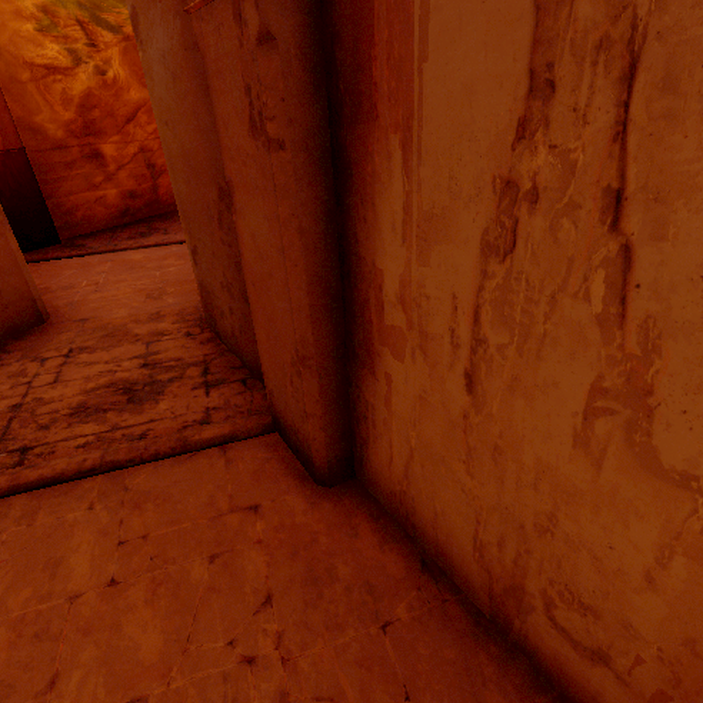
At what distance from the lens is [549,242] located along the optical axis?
1488mm

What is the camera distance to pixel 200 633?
2557 mm

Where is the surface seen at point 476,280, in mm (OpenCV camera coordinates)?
(498, -278, 1817)

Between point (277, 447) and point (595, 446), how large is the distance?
2.83m

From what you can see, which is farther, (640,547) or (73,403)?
(73,403)

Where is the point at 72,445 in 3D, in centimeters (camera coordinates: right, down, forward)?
(-249, 84, 413)

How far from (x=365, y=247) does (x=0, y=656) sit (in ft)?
9.91

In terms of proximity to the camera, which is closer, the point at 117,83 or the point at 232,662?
the point at 232,662

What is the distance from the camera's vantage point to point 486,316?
6.00 feet

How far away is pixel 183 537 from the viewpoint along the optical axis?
3.15 metres

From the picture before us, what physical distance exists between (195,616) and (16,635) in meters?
1.02

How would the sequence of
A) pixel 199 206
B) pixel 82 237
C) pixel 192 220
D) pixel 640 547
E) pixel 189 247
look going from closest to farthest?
pixel 640 547 < pixel 199 206 < pixel 192 220 < pixel 189 247 < pixel 82 237

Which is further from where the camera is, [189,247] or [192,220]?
[189,247]

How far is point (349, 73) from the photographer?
2.11 meters

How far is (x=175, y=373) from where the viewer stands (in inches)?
202

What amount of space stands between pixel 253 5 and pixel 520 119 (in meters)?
1.37

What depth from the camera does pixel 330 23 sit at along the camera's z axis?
2.12 metres

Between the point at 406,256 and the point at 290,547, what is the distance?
6.79 feet

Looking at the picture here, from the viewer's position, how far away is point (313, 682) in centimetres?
230

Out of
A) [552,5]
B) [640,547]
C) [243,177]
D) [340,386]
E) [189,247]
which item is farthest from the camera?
[189,247]

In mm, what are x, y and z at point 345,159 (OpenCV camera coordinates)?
(-30, -964, 2349)

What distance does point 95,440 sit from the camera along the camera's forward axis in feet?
13.7

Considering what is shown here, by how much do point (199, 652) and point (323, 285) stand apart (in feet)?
7.11
